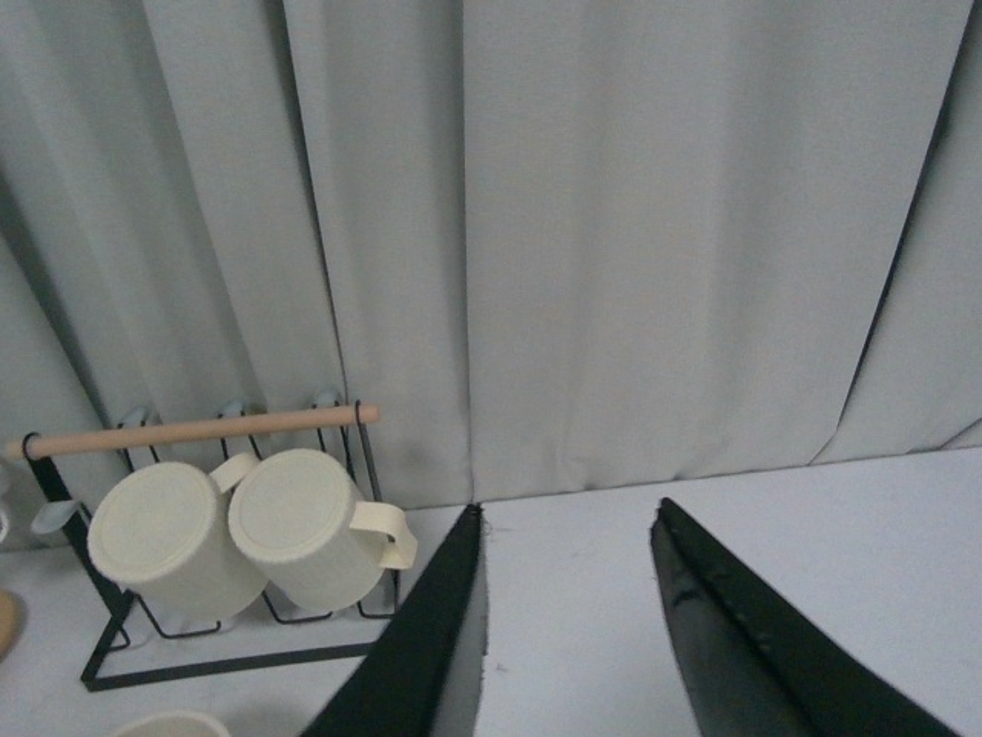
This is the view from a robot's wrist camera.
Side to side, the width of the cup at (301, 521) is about 3 inches.
